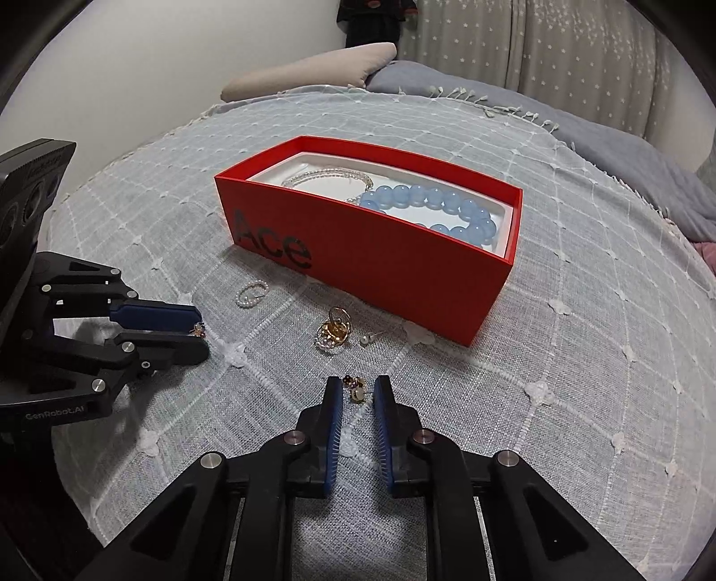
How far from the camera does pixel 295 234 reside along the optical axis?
0.145 metres

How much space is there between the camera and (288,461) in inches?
2.74

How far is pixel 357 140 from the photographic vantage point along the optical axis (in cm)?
33.2

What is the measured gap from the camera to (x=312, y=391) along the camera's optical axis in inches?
4.82

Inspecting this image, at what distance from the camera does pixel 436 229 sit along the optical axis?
0.137 m

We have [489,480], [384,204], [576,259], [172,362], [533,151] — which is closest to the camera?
[489,480]

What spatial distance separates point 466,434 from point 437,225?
0.346ft

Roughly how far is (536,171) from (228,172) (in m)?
0.397

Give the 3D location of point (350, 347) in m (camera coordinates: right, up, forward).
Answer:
(-0.004, -0.016, 0.137)

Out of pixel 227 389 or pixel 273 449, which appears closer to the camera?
pixel 273 449

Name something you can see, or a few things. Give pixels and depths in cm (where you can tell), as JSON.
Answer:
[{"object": "blue bead bracelet", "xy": [448, 206]}, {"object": "pearl stud", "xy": [368, 340], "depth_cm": 13.9}]

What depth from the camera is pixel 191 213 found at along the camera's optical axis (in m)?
0.225

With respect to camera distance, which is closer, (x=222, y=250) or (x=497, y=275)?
(x=497, y=275)

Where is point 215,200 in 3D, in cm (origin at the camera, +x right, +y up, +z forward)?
(-14.4, 11.6, 23.4)

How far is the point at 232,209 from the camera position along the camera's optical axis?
0.523ft

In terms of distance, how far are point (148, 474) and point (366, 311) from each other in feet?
0.483

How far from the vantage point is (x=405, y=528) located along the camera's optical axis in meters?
0.082

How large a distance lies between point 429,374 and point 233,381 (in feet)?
0.314
